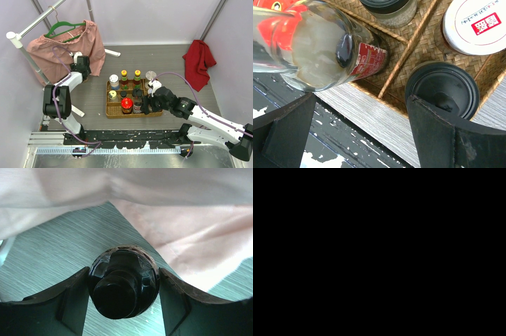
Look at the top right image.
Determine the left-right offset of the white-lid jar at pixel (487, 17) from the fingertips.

right 11.0 cm

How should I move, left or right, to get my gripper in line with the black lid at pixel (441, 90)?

right

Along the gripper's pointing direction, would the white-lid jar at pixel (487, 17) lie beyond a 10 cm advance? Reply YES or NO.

NO

